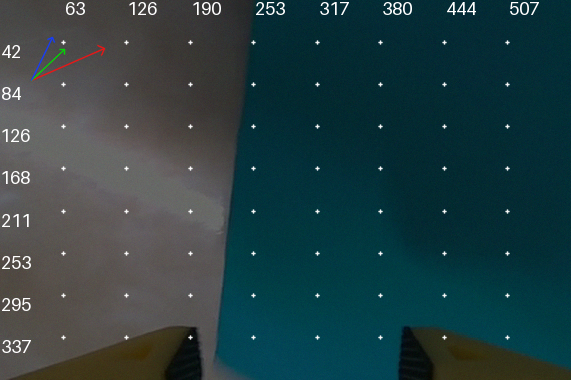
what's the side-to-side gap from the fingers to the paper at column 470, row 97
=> right 4.3 cm
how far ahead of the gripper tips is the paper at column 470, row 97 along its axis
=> approx. 5.4 cm
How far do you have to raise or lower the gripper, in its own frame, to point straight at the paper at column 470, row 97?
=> up 2.9 cm
